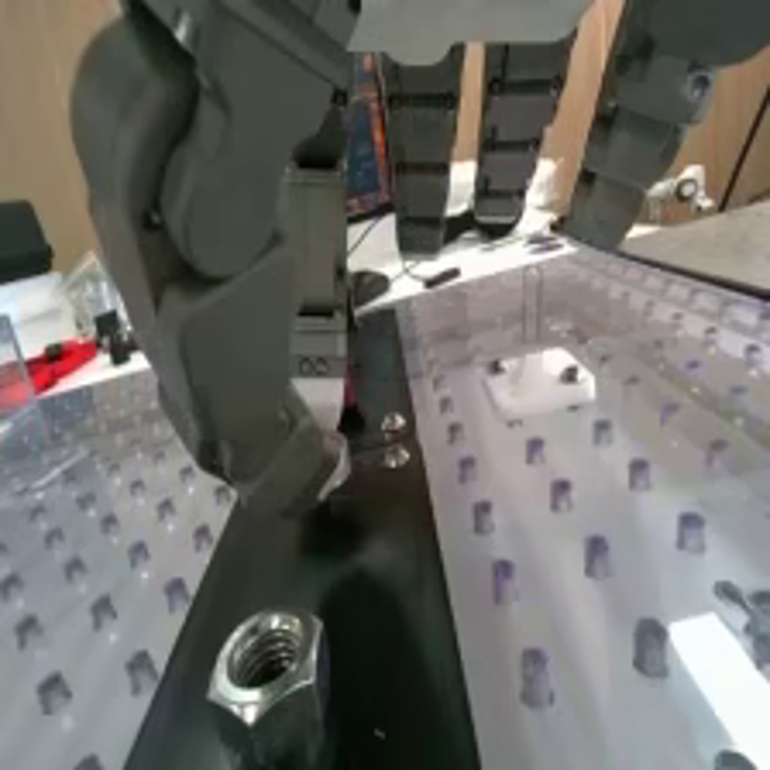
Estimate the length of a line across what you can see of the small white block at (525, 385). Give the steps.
Actual size ≈ 3.9 cm
Edge pixels: (491, 393), (588, 372)
Size in the image = √((588 - 491)² + (393 - 372)²) = 99 px
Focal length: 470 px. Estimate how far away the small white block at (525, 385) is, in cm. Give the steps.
Depth = focal length · actual size / size in the image = 470 · 3.9 / 99 = 18.5 cm
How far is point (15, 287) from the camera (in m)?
1.115
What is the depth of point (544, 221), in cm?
100.1
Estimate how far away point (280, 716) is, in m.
0.074
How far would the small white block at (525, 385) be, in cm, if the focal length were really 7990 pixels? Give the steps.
Depth = focal length · actual size / size in the image = 7990 · 3.9 / 99 = 314.8 cm
